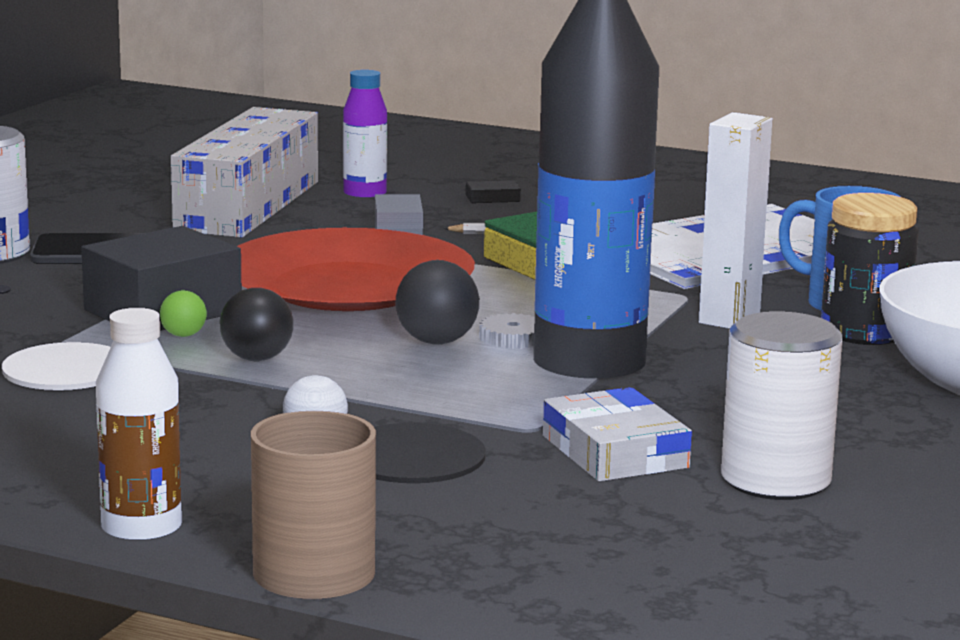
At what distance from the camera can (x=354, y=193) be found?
2133 millimetres

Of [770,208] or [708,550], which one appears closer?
[708,550]

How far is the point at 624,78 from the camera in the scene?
1.570 meters

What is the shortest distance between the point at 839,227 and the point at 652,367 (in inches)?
7.63

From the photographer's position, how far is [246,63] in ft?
17.183

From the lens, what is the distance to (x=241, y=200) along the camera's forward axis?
1978mm

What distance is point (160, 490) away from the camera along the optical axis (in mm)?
1349

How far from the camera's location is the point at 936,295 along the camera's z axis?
1709mm

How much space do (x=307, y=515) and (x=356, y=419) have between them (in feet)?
0.248

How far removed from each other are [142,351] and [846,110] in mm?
3224

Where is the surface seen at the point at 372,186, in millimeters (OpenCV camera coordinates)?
(-106, -132, 2131)

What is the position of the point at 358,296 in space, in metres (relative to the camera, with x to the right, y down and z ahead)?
(-0.102, -0.020, 1.808)

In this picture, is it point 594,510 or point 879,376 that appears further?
point 879,376

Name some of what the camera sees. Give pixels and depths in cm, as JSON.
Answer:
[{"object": "mug", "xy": [313, 503], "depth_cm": 125.9}, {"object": "jar", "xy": [864, 261], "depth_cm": 170.8}]

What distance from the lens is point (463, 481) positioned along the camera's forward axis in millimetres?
1452

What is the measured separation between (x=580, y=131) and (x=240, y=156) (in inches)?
19.56

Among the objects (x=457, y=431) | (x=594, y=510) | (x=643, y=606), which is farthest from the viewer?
(x=457, y=431)

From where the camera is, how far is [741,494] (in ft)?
4.725
